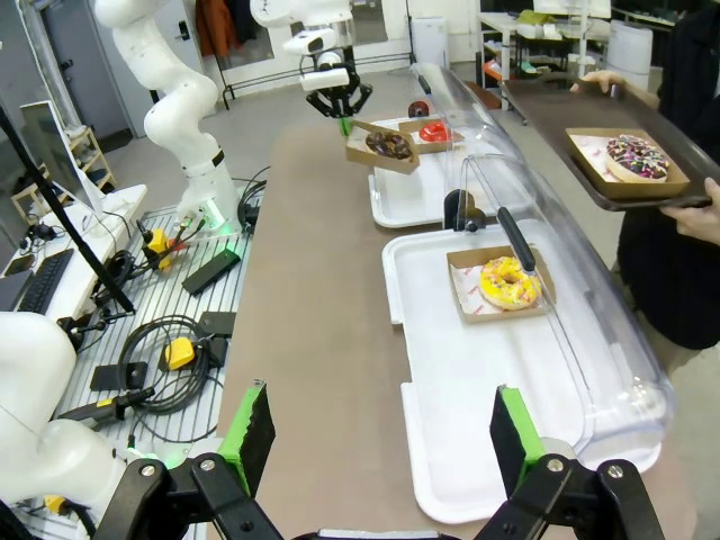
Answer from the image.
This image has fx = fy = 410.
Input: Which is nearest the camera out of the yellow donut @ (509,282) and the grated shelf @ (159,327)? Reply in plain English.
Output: The closer one is the yellow donut.
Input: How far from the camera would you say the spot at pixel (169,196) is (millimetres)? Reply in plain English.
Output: About 2791mm.
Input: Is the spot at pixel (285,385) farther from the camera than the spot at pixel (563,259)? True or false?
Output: true
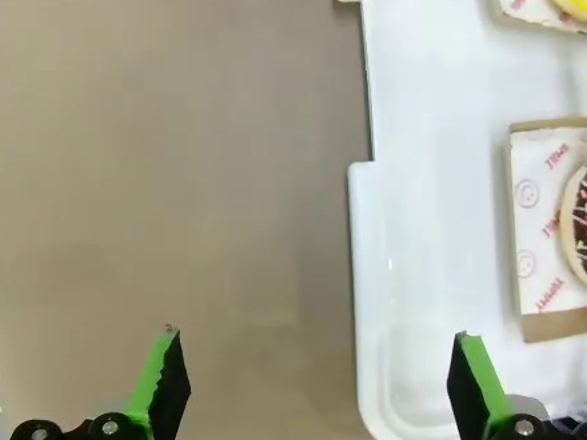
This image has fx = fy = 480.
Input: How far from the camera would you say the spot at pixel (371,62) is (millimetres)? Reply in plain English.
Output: About 283mm.
